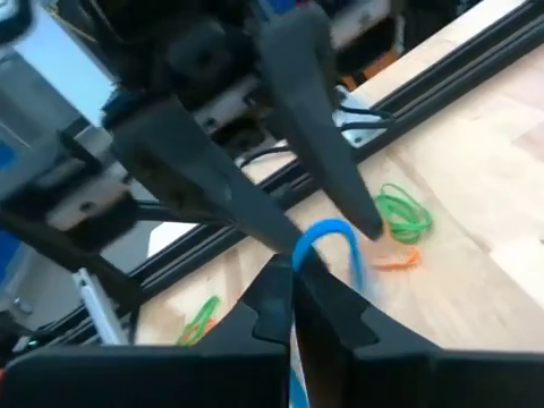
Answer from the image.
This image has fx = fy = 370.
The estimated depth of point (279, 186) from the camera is 53.0 cm.
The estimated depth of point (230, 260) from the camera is 50.7 cm.
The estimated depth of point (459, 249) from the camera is 32.7 cm.
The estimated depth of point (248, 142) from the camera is 17.1 cm.
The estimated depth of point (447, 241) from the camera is 34.0 cm.
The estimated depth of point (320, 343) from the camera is 7.6 cm.
